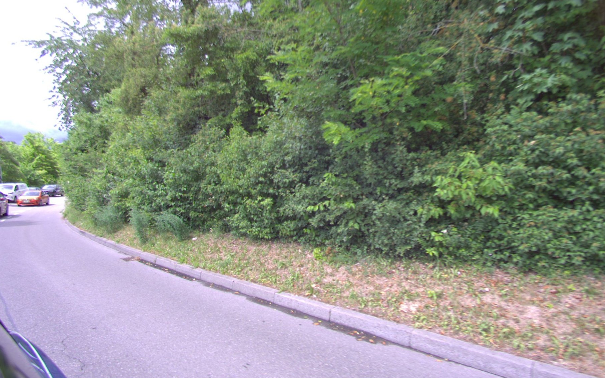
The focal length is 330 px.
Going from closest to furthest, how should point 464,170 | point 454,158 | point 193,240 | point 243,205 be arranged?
point 464,170 < point 454,158 < point 243,205 < point 193,240

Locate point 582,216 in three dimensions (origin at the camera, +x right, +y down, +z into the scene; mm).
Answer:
(2800, 273, 3323)

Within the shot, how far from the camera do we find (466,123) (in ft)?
15.1

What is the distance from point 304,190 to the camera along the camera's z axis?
528 centimetres

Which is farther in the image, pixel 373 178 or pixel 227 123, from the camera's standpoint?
pixel 227 123

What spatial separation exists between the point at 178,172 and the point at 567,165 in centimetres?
706

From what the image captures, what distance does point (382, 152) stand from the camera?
443 cm

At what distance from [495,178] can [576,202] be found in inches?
36.3

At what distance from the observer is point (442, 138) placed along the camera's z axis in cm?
503

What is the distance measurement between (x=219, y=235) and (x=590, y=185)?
6420 millimetres

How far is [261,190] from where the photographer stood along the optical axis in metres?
5.98

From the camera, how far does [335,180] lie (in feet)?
15.5

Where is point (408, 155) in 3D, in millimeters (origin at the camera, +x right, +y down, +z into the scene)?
(1435, -444, 4527)

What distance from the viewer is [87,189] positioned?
13516 mm

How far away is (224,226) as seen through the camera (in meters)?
7.75

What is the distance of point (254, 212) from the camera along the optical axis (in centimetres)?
656

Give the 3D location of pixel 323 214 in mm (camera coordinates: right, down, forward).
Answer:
(334, 406, 5352)

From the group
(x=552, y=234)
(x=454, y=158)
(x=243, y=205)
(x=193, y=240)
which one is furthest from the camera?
(x=193, y=240)

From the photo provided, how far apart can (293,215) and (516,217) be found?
321cm

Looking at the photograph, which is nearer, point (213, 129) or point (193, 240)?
point (213, 129)

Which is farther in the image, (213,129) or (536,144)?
(213,129)

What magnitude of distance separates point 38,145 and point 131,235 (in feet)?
214

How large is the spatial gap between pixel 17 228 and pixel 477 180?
66.9ft
